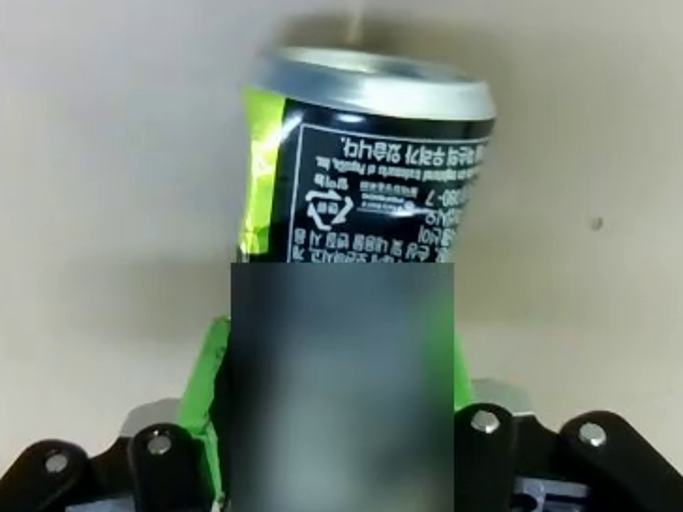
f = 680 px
From the lens, the black can located at column 366, row 179 is about 12.2 cm away.
The distance between the lens and the spot at pixel column 263, row 214 is 12.9 cm.
For the spot at pixel column 197, row 201 versus the spot at pixel column 265, row 177, the deeper object is the spot at pixel column 197, row 201.
The straight-line distance between the spot at pixel column 53, row 117 and the black can located at column 366, row 179 is 8.1 cm.
